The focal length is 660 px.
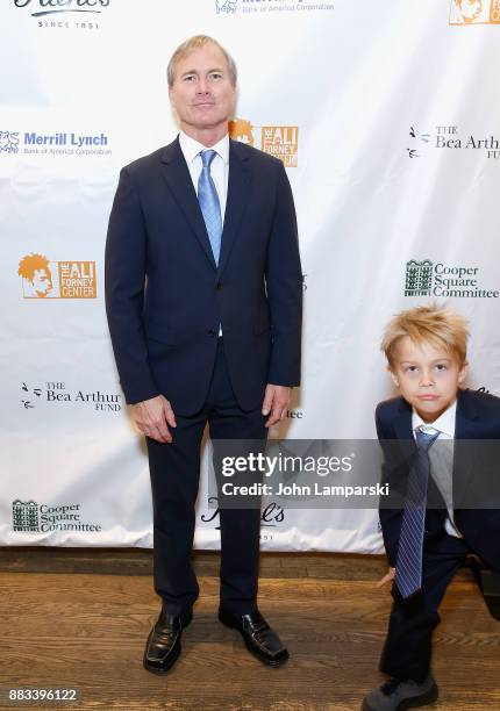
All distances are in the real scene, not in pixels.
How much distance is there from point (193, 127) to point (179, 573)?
1.28 metres

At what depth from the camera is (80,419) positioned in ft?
7.96

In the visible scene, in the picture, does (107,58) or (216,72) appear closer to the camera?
(216,72)

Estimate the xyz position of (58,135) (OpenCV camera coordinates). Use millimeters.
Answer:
(-632, -728, 2178)

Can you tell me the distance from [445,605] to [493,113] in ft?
5.36

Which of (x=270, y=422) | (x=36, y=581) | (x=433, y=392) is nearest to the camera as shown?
(x=433, y=392)

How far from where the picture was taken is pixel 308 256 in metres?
2.27

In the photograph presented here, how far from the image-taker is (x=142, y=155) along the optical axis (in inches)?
86.4

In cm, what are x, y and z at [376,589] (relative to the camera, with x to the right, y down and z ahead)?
(44, 82, 230)

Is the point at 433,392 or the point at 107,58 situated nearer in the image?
the point at 433,392

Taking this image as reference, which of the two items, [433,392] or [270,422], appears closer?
[433,392]

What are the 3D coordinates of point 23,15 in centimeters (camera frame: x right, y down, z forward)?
(-72, -109, 211)

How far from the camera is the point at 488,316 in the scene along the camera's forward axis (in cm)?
232

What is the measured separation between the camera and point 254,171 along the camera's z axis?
179cm

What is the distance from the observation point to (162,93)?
2.15 metres

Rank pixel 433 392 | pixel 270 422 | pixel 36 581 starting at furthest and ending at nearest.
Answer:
pixel 36 581, pixel 270 422, pixel 433 392

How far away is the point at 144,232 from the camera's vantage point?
68.2 inches

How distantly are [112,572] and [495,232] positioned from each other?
1815mm

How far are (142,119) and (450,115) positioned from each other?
39.6 inches

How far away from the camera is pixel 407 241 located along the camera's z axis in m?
2.25

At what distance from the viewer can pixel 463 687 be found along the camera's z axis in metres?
1.84

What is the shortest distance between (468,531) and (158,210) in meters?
1.12

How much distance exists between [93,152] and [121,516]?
1.33 meters
